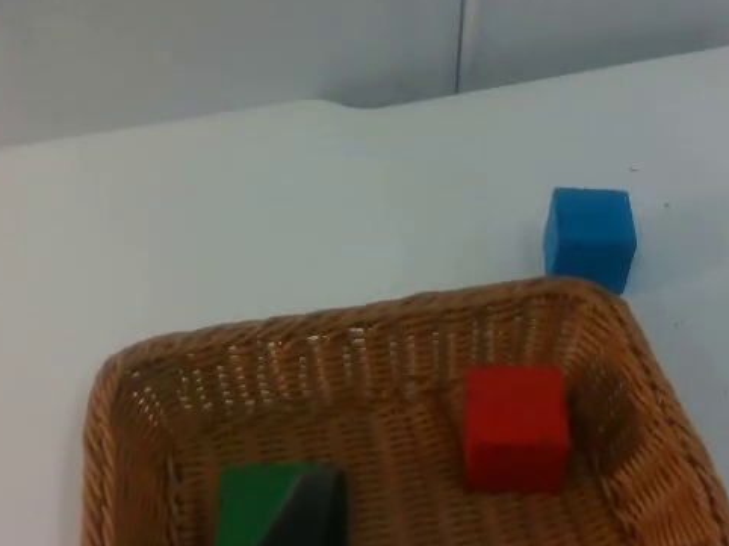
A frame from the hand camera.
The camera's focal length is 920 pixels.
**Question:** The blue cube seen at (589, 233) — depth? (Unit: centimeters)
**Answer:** 58.0 centimeters.

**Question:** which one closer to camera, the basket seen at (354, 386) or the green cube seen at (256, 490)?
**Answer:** The green cube.

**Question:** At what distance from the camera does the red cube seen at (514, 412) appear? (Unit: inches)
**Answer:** 18.4 inches.

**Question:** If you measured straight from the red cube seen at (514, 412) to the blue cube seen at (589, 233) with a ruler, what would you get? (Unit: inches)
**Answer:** 6.3 inches.

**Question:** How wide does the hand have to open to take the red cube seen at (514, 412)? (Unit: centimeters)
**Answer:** 5.0 centimeters.

